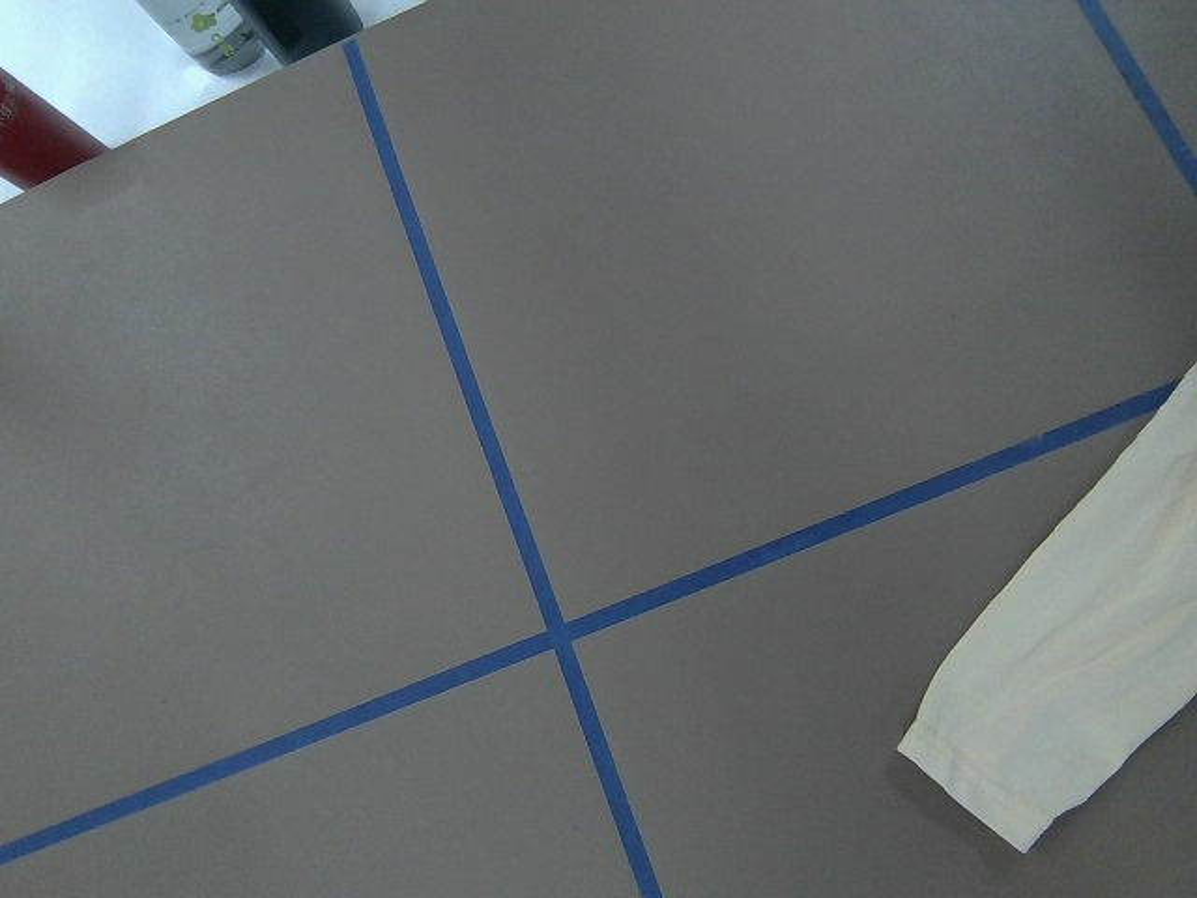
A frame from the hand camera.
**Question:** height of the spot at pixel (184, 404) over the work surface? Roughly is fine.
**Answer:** 0.00 metres

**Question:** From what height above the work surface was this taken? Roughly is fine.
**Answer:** 0.46 metres

